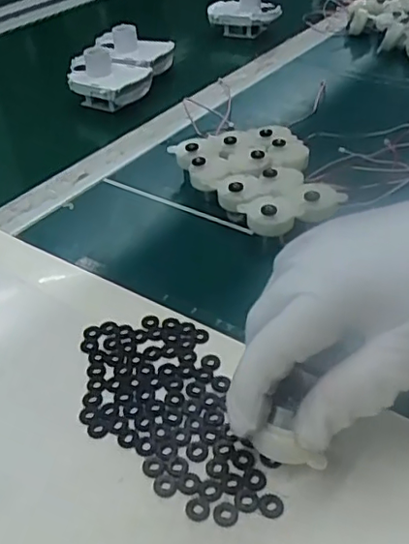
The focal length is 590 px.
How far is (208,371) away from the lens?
32.7 cm

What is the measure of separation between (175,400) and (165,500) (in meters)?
0.055

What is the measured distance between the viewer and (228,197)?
423mm

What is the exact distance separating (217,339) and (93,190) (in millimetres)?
203

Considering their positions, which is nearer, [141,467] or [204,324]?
[141,467]

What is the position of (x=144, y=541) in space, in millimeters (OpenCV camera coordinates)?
(-26, 115, 257)

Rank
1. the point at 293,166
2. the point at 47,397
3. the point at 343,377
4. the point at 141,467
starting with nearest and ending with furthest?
the point at 343,377
the point at 141,467
the point at 47,397
the point at 293,166

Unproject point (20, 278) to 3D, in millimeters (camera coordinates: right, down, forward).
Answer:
(-124, 4, 396)

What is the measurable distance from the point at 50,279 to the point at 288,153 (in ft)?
0.673

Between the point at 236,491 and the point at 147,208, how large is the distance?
9.87 inches

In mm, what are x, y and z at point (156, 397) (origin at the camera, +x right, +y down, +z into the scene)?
(-26, 66, 315)

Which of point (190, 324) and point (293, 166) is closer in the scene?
point (190, 324)

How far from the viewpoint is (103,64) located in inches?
23.96

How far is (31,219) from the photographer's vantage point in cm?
45.5

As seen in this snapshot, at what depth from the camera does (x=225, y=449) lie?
28.9cm

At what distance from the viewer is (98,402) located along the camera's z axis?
31.3cm

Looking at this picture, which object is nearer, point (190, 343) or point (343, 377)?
point (343, 377)

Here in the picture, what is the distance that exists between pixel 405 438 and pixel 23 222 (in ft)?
1.010

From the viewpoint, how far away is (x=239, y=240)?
1.404 ft

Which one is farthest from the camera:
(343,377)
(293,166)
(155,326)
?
(293,166)

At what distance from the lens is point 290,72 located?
2.080 feet

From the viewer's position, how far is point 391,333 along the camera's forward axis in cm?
25.2

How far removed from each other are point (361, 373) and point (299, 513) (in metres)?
0.069
